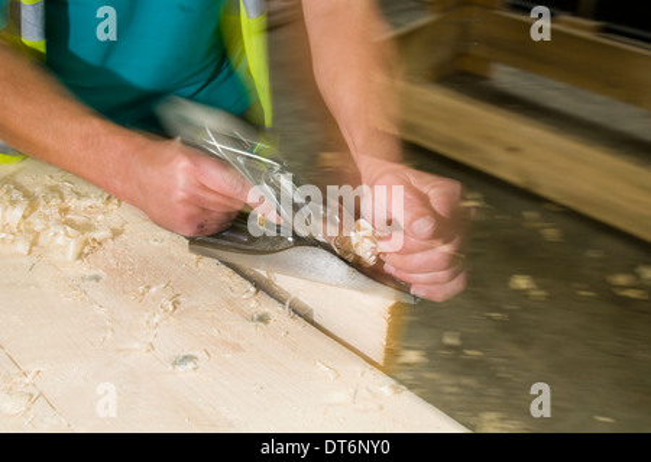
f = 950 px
How far away from the viewer does the hand plane sit? Answer in centimeters.
88.7

